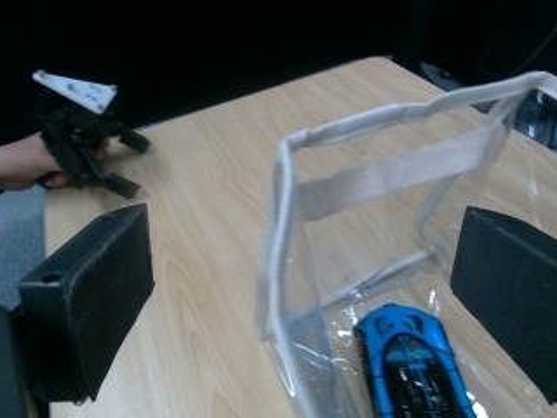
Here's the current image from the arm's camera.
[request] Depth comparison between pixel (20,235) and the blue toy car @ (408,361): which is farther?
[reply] Between pixel (20,235) and the blue toy car @ (408,361), the one lying at greater depth is pixel (20,235).
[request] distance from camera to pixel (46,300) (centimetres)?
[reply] From the viewpoint of this photo, pixel (46,300) is 5.9 cm away.
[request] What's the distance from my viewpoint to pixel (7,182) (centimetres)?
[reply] The photo places pixel (7,182) at a depth of 45.3 cm.
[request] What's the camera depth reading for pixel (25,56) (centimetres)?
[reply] Pixel (25,56) has a depth from the camera of 62.7 cm.
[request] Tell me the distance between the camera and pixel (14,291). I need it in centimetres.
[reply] The camera is separated from pixel (14,291) by 114.4 cm.
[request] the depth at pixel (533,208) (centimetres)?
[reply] From the lens, pixel (533,208) is about 41.5 cm away.
